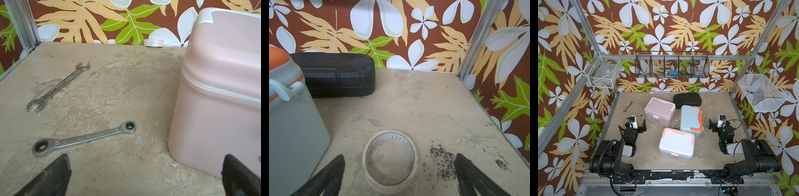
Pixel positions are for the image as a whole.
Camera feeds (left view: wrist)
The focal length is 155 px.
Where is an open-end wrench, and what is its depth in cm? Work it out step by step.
Position in the image: (58, 87)
Edges: (28, 112), (89, 63)
Size in pixels = sqrt((89 - 28)^2 + (112 - 63)^2) = 78 px
True size: about 15.0 cm
Distance = focal length * true size / size in pixels = 155 * 15.0 / 78 = 29.8 cm
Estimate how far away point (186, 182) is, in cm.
18.9
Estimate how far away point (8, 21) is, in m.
0.402
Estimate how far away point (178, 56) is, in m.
0.432
